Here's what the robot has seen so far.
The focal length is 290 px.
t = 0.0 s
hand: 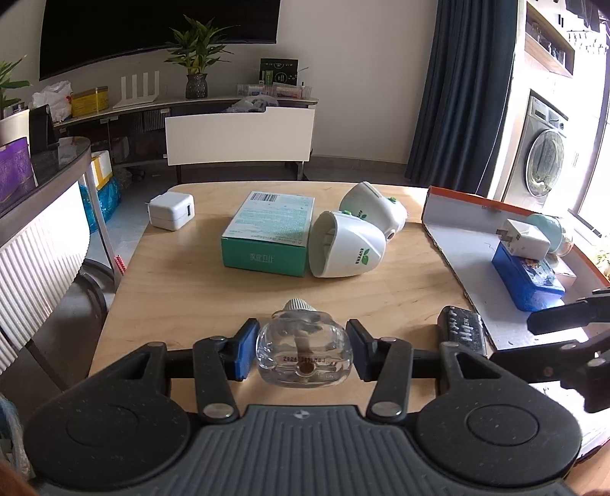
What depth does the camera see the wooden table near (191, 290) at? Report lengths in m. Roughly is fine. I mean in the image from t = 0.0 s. Around 0.21 m.
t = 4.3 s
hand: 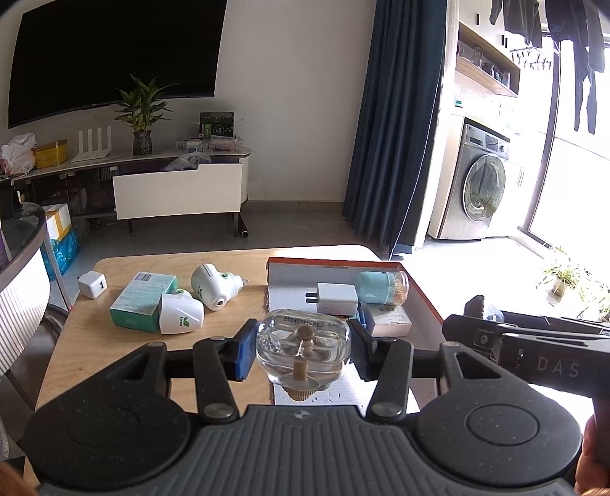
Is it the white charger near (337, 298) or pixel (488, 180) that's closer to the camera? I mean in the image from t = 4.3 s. The white charger near (337, 298) sits closer.
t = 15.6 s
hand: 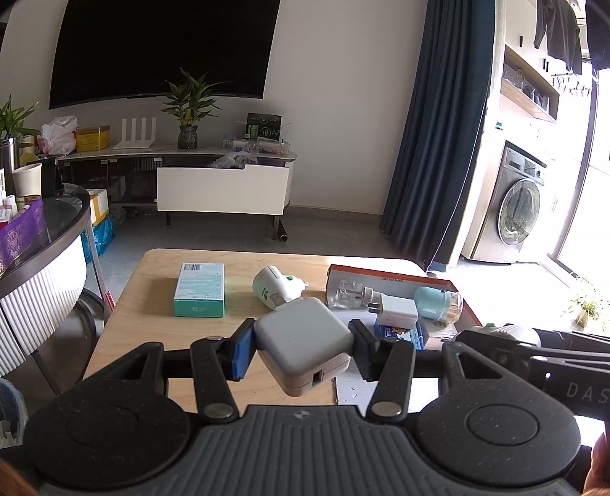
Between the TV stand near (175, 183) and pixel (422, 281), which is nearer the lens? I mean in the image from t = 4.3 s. The TV stand near (175, 183).
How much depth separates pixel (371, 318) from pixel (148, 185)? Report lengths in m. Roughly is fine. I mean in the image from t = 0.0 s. Depth difference is 1.05 m.
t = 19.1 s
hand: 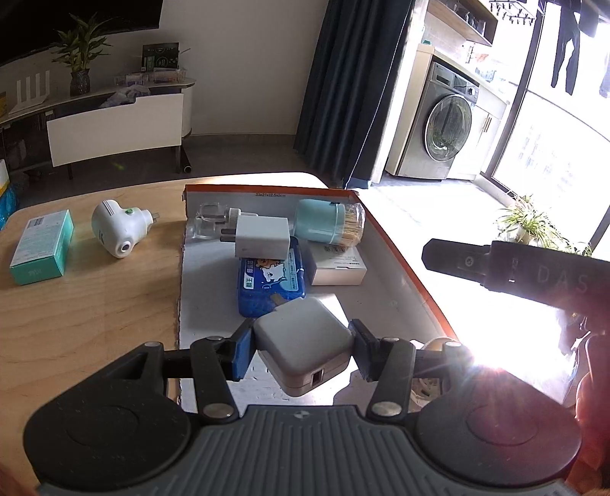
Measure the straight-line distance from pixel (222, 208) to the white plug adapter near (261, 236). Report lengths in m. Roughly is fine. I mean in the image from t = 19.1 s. I get 0.11 m.
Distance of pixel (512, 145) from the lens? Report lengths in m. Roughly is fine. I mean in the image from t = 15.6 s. Pixel (512, 145) sits about 1.31 m away.
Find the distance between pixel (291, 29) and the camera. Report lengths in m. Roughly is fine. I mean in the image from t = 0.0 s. Around 1.10 m.
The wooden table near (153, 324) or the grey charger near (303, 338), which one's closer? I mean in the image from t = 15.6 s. The grey charger is in front.
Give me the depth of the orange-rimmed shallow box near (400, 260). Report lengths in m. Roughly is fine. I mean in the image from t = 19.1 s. 0.29 m from the camera.
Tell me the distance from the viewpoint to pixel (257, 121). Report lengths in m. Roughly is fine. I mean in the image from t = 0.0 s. Its depth is about 0.99 m.
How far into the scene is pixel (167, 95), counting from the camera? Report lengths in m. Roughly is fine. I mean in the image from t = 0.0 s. 1.15 m from the camera.
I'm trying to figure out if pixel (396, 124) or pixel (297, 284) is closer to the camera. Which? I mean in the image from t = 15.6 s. Looks like pixel (297, 284).
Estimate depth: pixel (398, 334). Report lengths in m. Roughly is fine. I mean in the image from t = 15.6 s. Roughly 0.34 m.
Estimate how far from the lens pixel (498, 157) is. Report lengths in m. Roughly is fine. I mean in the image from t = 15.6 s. Its depth is about 1.36 m.
